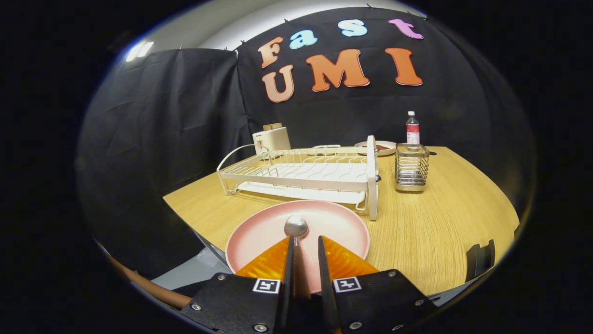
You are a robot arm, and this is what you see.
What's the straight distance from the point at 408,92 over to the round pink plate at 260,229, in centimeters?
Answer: Just about 90.1 centimeters.
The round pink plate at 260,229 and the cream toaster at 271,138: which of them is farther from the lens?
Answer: Looks like the cream toaster.
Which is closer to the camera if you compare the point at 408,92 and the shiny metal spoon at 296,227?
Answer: Closer: the shiny metal spoon at 296,227
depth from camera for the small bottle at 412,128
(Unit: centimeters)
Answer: It's roughly 50.6 centimeters from the lens.
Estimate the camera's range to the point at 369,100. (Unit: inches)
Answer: The camera is 27.6 inches from the point at 369,100.
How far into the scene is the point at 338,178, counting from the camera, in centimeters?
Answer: I'd say 38.4 centimeters.
